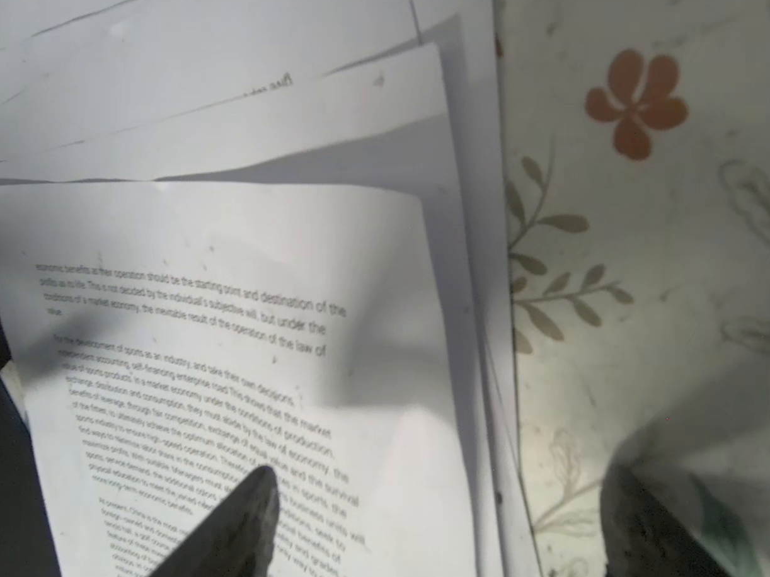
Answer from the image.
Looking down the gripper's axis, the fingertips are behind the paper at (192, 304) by 5.1 cm.
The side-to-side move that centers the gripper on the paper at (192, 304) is 7.6 cm left.
